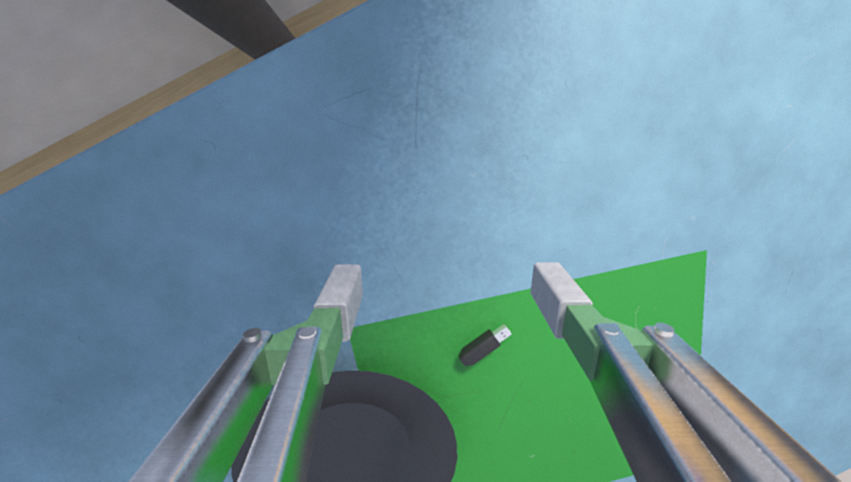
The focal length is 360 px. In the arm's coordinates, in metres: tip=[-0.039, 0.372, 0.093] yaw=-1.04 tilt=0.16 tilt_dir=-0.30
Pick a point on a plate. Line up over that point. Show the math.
Plate: pixel (374, 433)
Where the gripper would land: (416, 219)
Error right in the picture ~ -0.039 m
Error up in the picture ~ -0.180 m
Picture right, in the arm's axes = (cos(yaw), sin(yaw)) = (cos(-1.04), sin(-1.04)) = (0.506, -0.862)
Picture up, in the arm's axes = (-sin(yaw), cos(yaw)) = (0.862, 0.506)
Move = error right * picture right + error up * picture up = -0.039 * (0.506, -0.862) + (-0.180) * (0.862, 0.506) = (-0.175, -0.057) m
New position = tip + move = (-0.039, 0.372) + (-0.175, -0.057) = (-0.214, 0.315) m
Length of the move = sqrt((-0.175)**2 + (-0.057)**2) = 0.184 m
Lined up before the move (within 0.02 m)? 0.184 >= 0.02, so no
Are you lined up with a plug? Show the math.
Plug: pixel (483, 345)
Where the gripper would land: (416, 219)
Error right in the picture ~ 0.049 m
Error up in the picture ~ -0.101 m
Picture right, in the arm's axes = (cos(yaw), sin(yaw)) = (cos(-1.04), sin(-1.04)) = (0.506, -0.862)
Picture up, in the arm's axes = (-sin(yaw), cos(yaw)) = (0.862, 0.506)
Move = error right * picture right + error up * picture up = 0.049 * (0.506, -0.862) + (-0.101) * (0.862, 0.506) = (-0.062, -0.093) m
New position = tip + move = (-0.039, 0.372) + (-0.062, -0.093) = (-0.101, 0.279) m
Length of the move = sqrt((-0.062)**2 + (-0.093)**2) = 0.112 m
Lined up (within 0.02 m)? 0.112 >= 0.02, so no
